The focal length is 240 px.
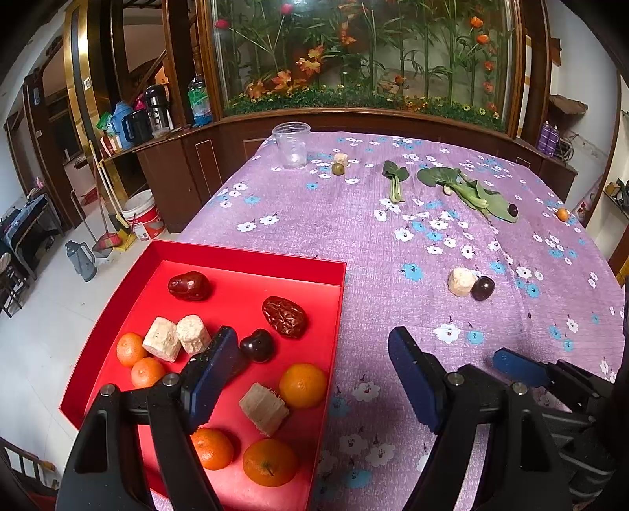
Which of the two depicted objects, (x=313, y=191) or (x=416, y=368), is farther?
(x=313, y=191)

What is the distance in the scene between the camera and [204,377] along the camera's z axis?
0.075 m

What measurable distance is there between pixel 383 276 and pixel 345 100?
1.242m

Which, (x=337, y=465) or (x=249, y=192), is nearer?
(x=337, y=465)

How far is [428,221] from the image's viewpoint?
1.046 ft

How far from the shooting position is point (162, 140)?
1.075m

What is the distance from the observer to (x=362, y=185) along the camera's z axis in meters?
0.399

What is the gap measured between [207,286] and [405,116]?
4.216 feet

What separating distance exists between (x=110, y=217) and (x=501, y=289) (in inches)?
98.67

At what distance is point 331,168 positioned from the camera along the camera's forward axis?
43.2cm

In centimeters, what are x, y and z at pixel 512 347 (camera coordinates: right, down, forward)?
(20.3, 8.4, 17.3)

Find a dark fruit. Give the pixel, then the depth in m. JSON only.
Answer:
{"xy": [512, 209], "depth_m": 0.329}

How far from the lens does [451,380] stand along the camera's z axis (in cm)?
6.9

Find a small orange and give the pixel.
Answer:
(563, 214)

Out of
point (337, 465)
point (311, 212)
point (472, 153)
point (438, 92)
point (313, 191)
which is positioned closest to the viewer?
point (337, 465)

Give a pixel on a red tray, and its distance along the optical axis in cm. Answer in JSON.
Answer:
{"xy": [252, 256], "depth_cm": 23.7}

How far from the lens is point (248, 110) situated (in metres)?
1.155

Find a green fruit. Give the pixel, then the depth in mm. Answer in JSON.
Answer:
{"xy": [338, 169], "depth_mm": 424}

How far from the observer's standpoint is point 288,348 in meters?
0.197

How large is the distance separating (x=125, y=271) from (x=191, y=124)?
3.704 feet

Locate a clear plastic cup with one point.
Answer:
(292, 144)

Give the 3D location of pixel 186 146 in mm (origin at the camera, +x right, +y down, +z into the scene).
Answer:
(-745, -693, 1148)
